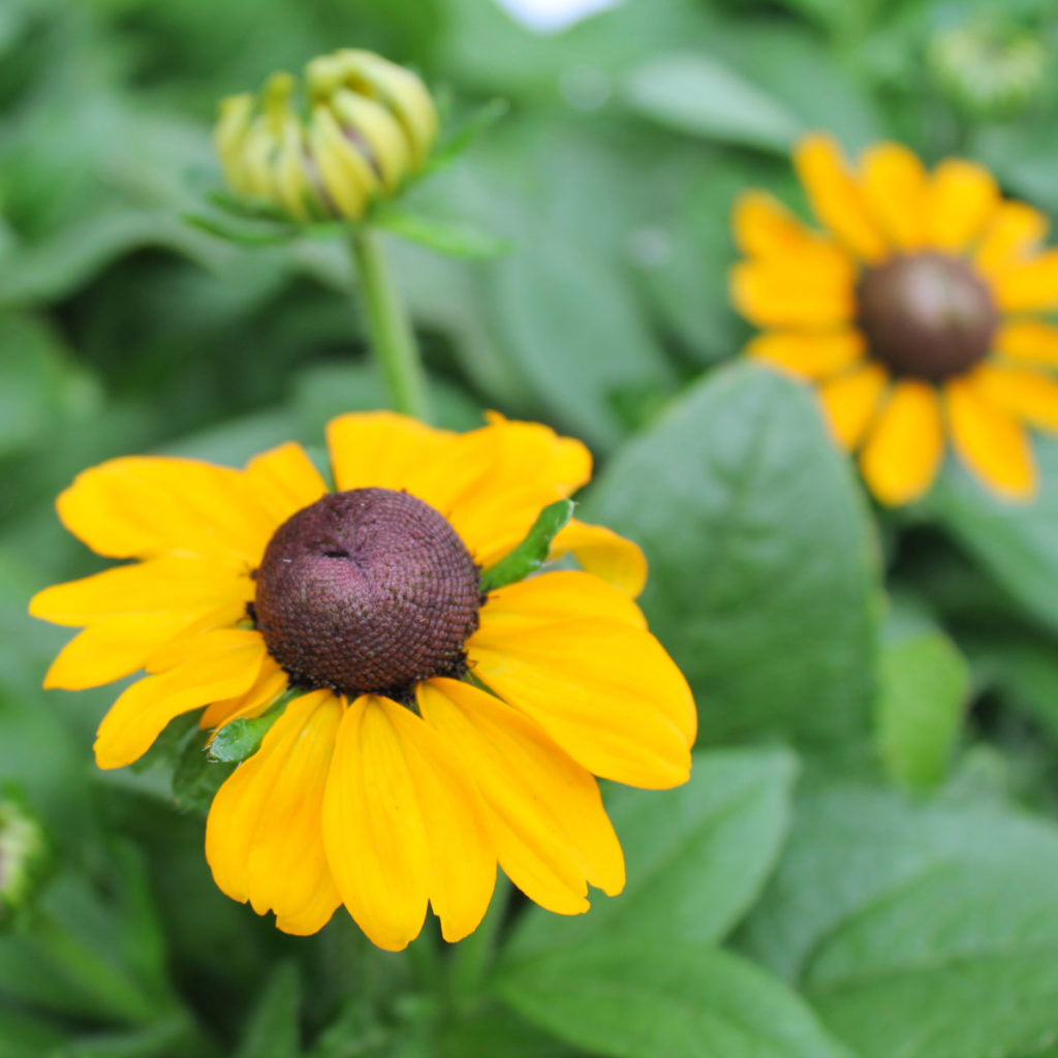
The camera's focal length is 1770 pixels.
- camera-nearest of the flower bud located at [328, 135] and the green leaf located at [752, 559]: The flower bud.
- depth at the yellow petal located at [404, 828]: 14.1 cm.
- depth to the textured flower disc located at [367, 592]: 14.7 cm.
- the yellow flower located at [380, 666] physical width: 5.6 cm.
- the yellow petal located at [404, 828] grip opening: 1.3 cm.
- width of the flower bud located at [328, 135]: 2.4 cm.
